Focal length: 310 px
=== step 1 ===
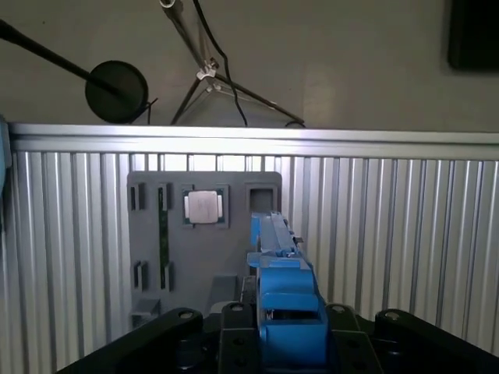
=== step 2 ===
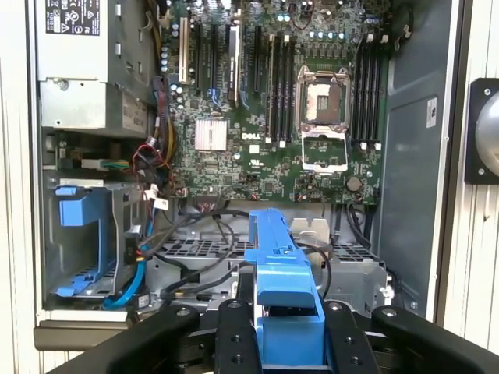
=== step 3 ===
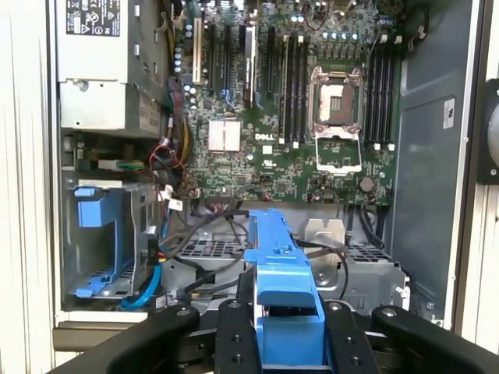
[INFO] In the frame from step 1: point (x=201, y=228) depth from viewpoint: 0.412 metres
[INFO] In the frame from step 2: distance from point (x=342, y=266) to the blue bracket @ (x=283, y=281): 0.301 metres
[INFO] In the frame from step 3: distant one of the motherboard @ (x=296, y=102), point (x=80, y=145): the motherboard @ (x=296, y=102)
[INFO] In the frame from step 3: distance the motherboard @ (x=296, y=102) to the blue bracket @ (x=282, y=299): 0.379 metres
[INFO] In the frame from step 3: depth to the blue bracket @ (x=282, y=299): 0.103 metres
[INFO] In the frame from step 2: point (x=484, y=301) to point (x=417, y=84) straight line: 0.387 metres
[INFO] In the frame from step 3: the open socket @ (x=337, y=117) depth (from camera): 0.444 metres
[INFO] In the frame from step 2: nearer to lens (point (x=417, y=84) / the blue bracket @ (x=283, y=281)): the blue bracket @ (x=283, y=281)
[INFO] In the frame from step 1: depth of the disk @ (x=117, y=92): 1.130 metres
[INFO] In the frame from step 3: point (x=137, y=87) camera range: 0.319 metres
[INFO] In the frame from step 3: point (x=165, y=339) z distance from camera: 0.096 metres
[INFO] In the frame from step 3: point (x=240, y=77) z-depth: 0.442 metres
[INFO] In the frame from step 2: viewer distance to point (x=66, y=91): 0.297 metres
